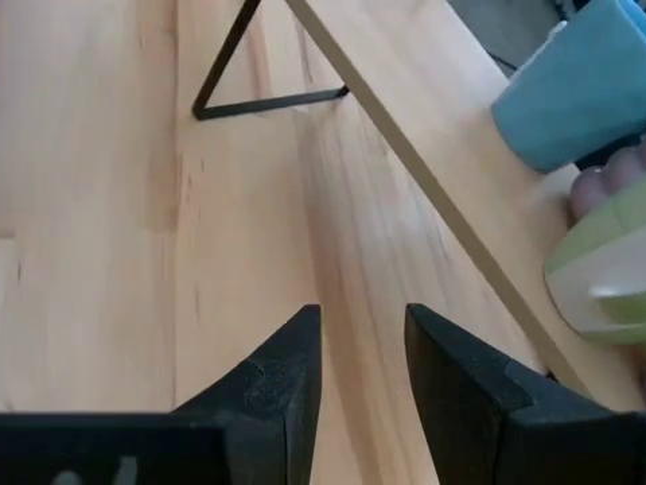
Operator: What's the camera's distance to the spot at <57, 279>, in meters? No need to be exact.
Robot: About 0.25 m from the camera.
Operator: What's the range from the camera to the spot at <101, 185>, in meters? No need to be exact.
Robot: Close to 0.30 m.
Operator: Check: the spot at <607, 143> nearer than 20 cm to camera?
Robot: nope
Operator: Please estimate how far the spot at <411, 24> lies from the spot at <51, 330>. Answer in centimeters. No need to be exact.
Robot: My estimate is 32 cm.
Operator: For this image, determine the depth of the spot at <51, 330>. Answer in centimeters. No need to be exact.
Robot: Roughly 24 cm from the viewpoint.
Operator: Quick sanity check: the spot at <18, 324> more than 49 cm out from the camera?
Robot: nope
